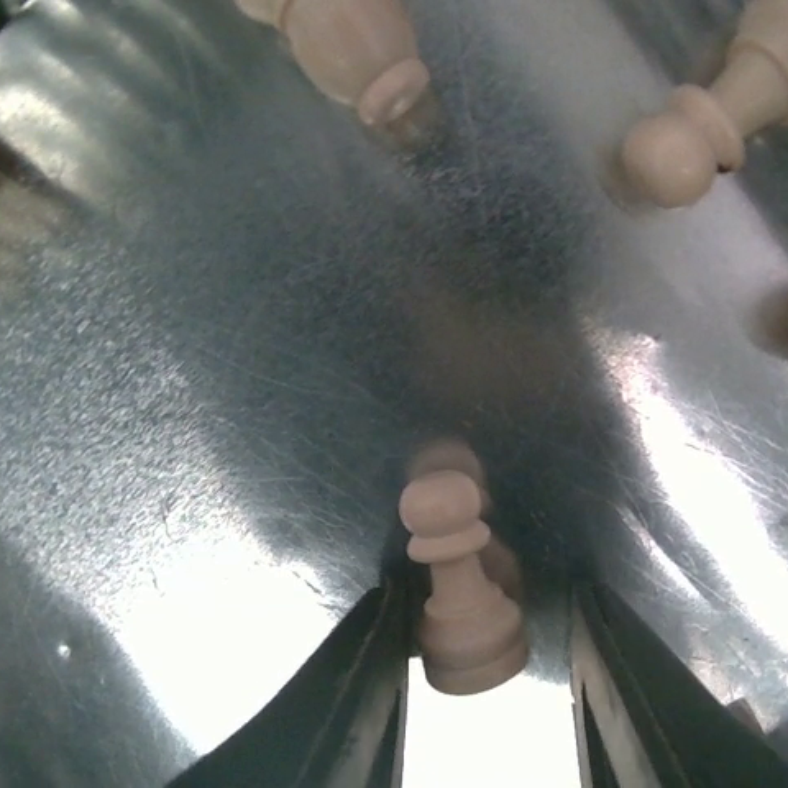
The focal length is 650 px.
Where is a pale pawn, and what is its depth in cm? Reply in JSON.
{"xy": [471, 627], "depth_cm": 8.6}
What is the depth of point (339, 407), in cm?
9.0
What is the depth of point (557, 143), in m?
0.083
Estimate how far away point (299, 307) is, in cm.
8.8
